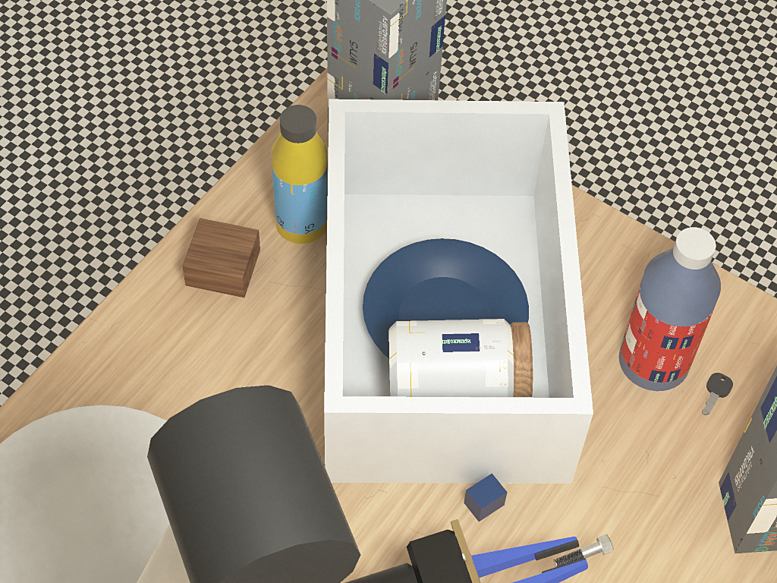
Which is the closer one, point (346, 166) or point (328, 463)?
point (328, 463)

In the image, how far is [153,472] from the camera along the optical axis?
2.584 ft

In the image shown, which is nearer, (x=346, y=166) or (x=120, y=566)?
(x=120, y=566)

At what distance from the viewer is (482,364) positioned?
1170mm

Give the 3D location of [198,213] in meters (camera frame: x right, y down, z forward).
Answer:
(-0.171, -0.070, 1.349)

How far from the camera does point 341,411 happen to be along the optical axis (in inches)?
43.68

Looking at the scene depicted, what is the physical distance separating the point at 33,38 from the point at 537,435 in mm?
1739

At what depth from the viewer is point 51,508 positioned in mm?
1186

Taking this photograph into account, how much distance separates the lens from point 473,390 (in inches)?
46.25

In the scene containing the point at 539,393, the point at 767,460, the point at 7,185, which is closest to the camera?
the point at 767,460

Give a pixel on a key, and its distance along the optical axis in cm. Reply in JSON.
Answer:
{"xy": [716, 390], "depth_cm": 126.2}

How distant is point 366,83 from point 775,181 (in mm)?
1370

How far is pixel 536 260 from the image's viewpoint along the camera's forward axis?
52.32 inches

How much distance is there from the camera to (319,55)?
261.8cm

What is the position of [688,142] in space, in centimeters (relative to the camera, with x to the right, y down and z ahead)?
(50.8, -25.3, 253.7)

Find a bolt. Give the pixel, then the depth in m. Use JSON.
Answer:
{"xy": [587, 551], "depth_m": 1.045}

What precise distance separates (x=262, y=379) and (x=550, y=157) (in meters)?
0.305

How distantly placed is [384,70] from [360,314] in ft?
0.688

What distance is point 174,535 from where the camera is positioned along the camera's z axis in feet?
2.529
